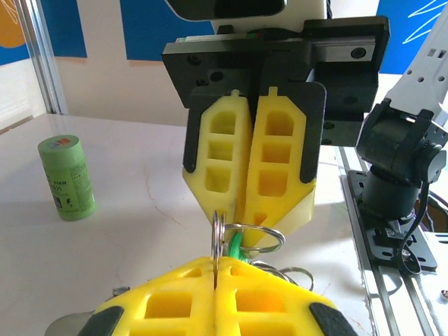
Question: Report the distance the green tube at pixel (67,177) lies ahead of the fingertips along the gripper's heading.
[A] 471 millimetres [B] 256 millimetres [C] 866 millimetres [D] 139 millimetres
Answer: [B]

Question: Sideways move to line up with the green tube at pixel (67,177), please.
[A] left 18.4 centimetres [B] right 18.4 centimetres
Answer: [A]

